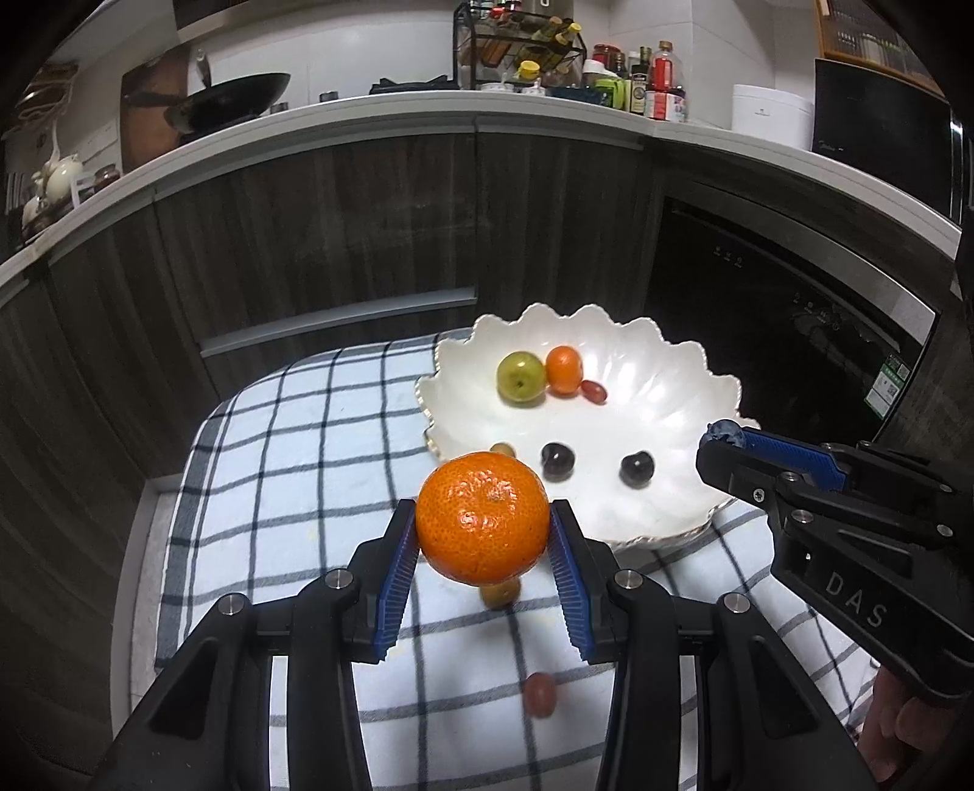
<question>If this were one lens of a stereo pair, which would show the smaller disparity between left and right images: the mandarin located at (x=481, y=506) or the blueberry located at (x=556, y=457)?</question>
<answer>the blueberry</answer>
<question>Stretching a string straight from the camera to each, which of the mandarin located at (x=481, y=506) or the blueberry needs more string?</question>
<answer>the blueberry</answer>
